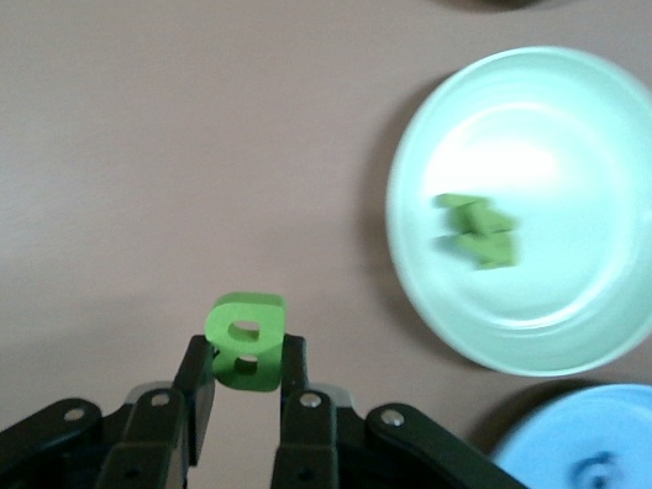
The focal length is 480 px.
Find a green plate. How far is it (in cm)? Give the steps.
Position in the image: (548, 131)
Edge pixels: (527, 48), (527, 374)
Span in pixels = 374 - 48 = 326 px
Actual span ≈ 18.9 cm
Depth = focal length * actual span / span in pixels = 480 * 18.9 / 326 = 27.8 cm
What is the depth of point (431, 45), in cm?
29.9
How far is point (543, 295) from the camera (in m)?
0.30
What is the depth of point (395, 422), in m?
0.11
